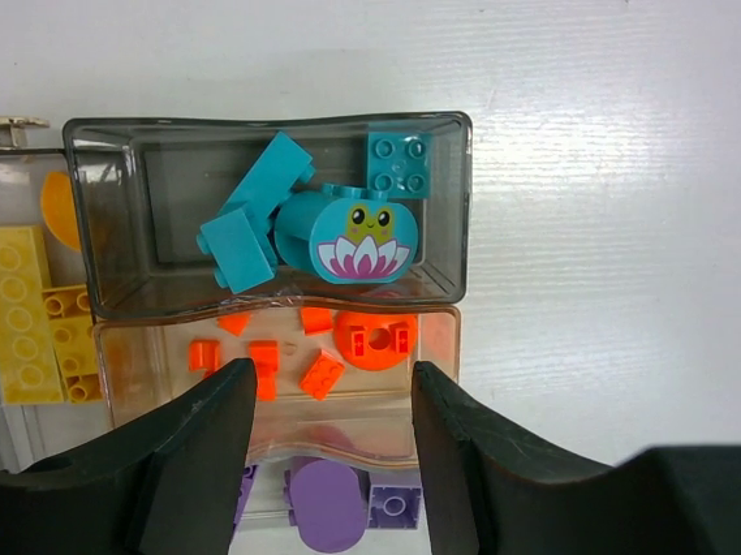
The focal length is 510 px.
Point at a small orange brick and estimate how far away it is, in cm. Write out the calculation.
Location: (326, 371)
Endpoints: (311, 393), (334, 357)
Size in the image = √((334 − 311)² + (393 − 357)²) = 43 px
True size ≈ 2.5 cm
Depth = focal length × true size / size in the image = 510 × 2.5 / 43 = 29.7 cm
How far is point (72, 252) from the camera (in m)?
0.262
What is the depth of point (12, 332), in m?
0.260
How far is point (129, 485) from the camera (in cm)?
6.8
